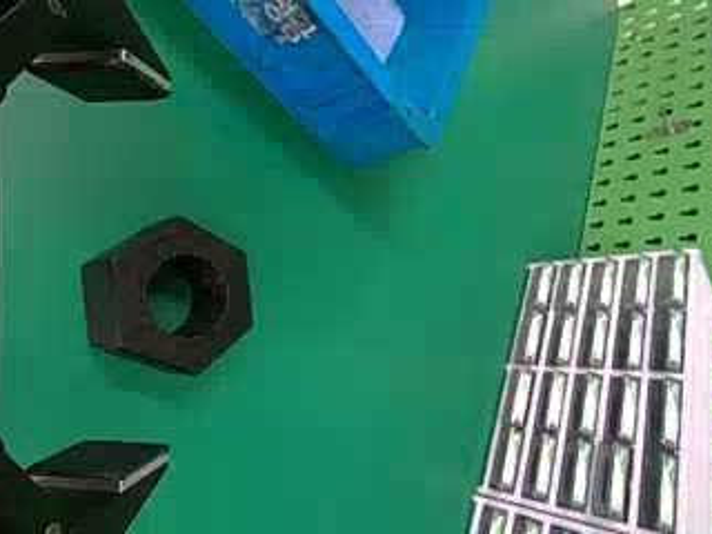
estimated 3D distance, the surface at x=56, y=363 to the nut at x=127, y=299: 2.5 in
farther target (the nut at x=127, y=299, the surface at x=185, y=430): the surface at x=185, y=430
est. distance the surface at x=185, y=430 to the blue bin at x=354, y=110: 10.7 in
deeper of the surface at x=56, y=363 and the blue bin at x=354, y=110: the blue bin at x=354, y=110
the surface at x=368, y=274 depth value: 18.6 in
